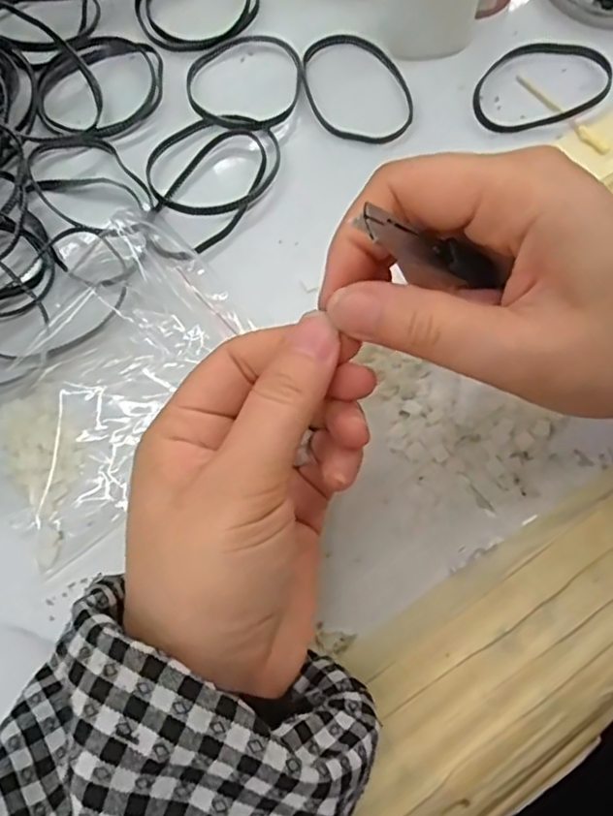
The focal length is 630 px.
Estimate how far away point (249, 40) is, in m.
0.308
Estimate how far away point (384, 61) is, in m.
0.308
